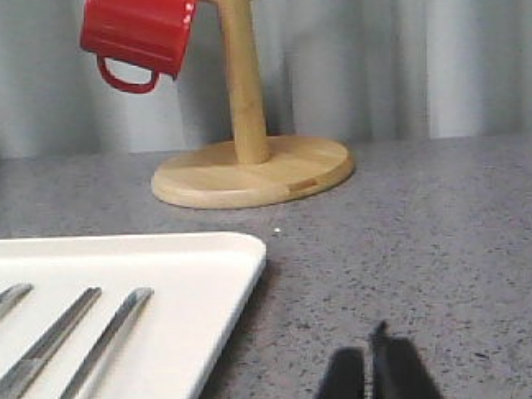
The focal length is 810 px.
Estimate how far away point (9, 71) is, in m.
0.70
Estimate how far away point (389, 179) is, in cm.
57.9
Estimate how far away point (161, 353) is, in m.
0.36
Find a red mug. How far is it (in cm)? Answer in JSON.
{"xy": [140, 9], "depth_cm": 52.3}
